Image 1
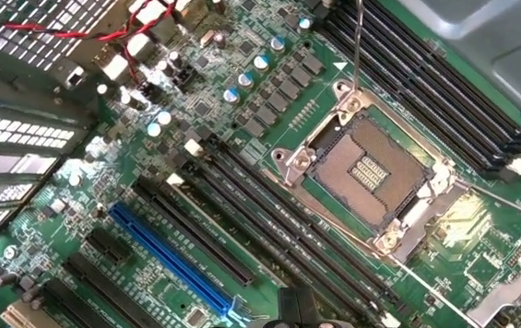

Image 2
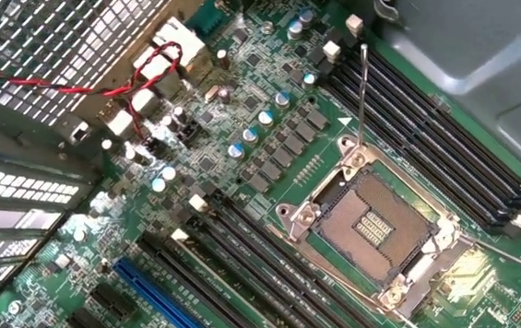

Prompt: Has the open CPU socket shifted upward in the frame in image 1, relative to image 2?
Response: Yes.

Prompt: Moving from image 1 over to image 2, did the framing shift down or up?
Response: Up.

